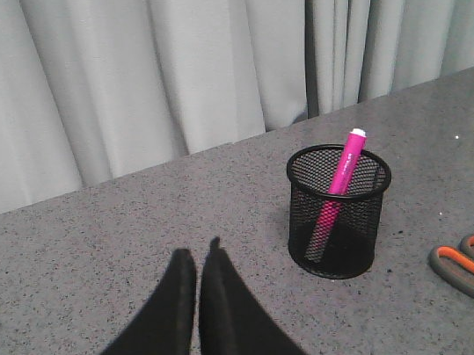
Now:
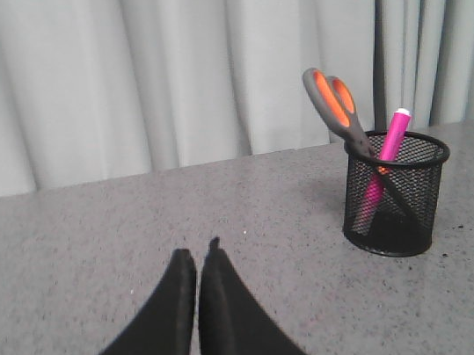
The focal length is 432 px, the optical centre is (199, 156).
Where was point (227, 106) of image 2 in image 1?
[157, 108]
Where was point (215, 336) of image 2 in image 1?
on the gripper
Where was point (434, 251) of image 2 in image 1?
[379, 267]
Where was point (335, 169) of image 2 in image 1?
[275, 166]
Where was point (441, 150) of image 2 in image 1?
[382, 170]
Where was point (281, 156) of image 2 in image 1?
[219, 154]
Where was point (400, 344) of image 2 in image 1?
out of view
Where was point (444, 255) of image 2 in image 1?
[389, 271]
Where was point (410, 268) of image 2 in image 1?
[359, 292]
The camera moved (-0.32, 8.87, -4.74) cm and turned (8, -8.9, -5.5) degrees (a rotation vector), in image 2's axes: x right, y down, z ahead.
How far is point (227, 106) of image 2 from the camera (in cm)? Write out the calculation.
In image 1: (157, 108)
Lens distortion: small
With the camera's turn undone = (157, 108) rotated by (-8, 8.9, 5.5) degrees = (226, 168)
Disparity in y = 168 - 106 = 62 px
Pixels from centre = 168 - 156 = 12 px
Depth = (focal length * move down - pixels from centre * move ahead) / disparity = (432 * 8.87 - 12 * (-4.74)) / 62 = (3831.84 - (-56.88)) / 62 = 3888.72 / 62 = 62.7 cm
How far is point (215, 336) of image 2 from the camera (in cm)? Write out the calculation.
In image 1: it moves with the camera, so can't triangulate
Depth ~ 7.8 cm
